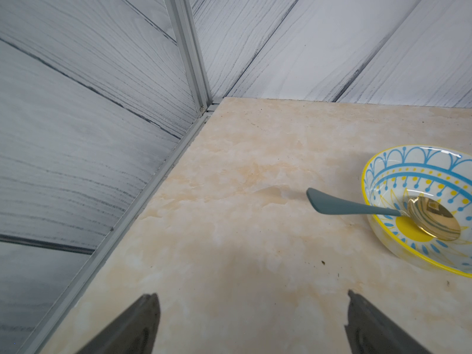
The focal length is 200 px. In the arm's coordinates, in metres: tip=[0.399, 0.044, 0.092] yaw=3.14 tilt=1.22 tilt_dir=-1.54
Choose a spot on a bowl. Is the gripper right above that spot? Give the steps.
Bowl: at (407, 171)
Spot straight below the gripper: (252, 330)
Offset right in the picture ≈ 0.158 m
Offset up in the picture ≈ 0.113 m
Picture right, in the arm's axes = (cos(yaw), sin(yaw)) = (cos(3.14), sin(3.14)) = (-1.000, 0.002)
Picture up, in the arm's axes = (-sin(yaw), cos(yaw)) = (-0.002, -1.000)
Move = offset right · picture right + offset up · picture up = 0.158 · (-1.000, 0.002) + 0.113 · (-0.002, -1.000) = (-0.158, -0.113) m
Goal = tip + move = (0.399, 0.044) + (-0.158, -0.113) = (0.241, -0.069) m
Length of the move = √((-0.158)² + (-0.113)²) = 0.194 m
Lined up (within 0.02 m)? 0.194 ≥ 0.02, so no
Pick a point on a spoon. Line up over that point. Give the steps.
Spoon: at (435, 220)
Spot straight below the gripper: (252, 330)
Offset right in the picture ≈ 0.161 m
Offset up in the picture ≈ 0.067 m
Picture right, in the arm's axes = (cos(yaw), sin(yaw)) = (cos(3.14), sin(3.14)) = (-1.000, 0.002)
Picture up, in the arm's axes = (-sin(yaw), cos(yaw)) = (-0.002, -1.000)
Move = offset right · picture right + offset up · picture up = 0.161 · (-1.000, 0.002) + 0.067 · (-0.002, -1.000) = (-0.161, -0.067) m
Goal = tip + move = (0.399, 0.044) + (-0.161, -0.067) = (0.238, -0.023) m
Length of the move = √((-0.161)² + (-0.067)²) = 0.174 m
Already lined up (within 0.02 m)? 0.174 ≥ 0.02, so no
